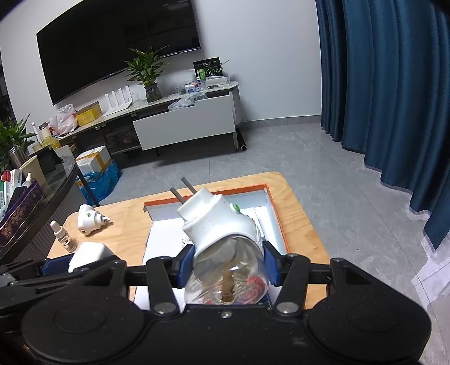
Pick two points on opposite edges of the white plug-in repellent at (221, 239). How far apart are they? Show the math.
Real size ≈ 4.1 cm
Endpoints: (193, 243), (261, 235)
Size in pixels = √((261 - 193)² + (243 - 235)²) = 68 px
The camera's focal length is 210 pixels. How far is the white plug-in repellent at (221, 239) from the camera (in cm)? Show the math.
Distance = focal length · real size / size in pixels = 210 · 4.1 / 68 = 12.7 cm
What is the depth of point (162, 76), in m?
1.346
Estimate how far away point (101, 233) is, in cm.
39.4
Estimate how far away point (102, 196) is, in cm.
118.8
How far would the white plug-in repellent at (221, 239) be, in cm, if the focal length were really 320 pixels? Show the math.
Distance = focal length · real size / size in pixels = 320 · 4.1 / 68 = 19.3 cm
